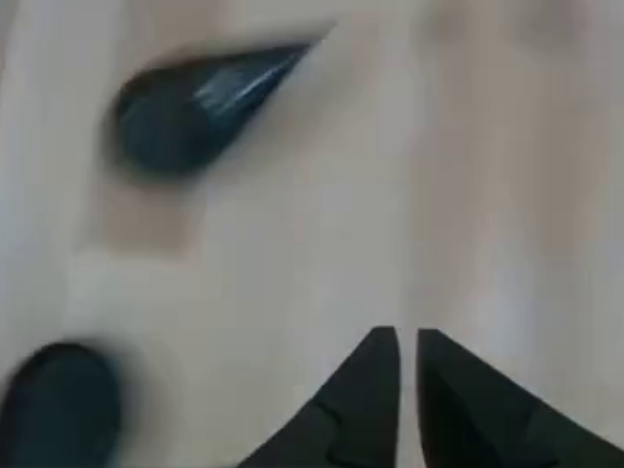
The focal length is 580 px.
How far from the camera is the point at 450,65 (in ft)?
0.875

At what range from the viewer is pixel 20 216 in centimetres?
25.1

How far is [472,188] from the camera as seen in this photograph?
0.254 meters

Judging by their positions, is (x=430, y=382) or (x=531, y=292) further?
(x=531, y=292)

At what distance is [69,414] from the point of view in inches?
8.89

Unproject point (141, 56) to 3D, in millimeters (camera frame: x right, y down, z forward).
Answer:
(-75, -78, 267)

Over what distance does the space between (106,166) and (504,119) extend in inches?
6.89

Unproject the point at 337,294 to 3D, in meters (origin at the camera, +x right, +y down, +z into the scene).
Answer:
(0.011, 0.025, 0.243)

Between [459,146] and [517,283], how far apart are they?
6.5 centimetres

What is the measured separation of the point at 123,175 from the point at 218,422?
0.110m

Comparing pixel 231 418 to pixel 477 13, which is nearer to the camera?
pixel 231 418

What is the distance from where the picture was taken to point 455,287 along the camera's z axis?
244 millimetres

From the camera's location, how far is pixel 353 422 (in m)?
0.068

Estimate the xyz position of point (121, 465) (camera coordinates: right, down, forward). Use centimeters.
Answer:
(-7.3, 8.9, 22.8)

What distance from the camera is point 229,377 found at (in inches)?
9.29

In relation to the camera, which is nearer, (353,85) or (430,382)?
(430,382)

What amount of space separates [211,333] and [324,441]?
0.597 ft

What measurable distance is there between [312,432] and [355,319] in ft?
0.578

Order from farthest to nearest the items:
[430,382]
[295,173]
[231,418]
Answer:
[295,173]
[231,418]
[430,382]

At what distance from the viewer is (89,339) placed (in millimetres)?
239

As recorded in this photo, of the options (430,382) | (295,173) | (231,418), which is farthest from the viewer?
(295,173)

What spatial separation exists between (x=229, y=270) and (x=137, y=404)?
0.063m

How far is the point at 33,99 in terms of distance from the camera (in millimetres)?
263
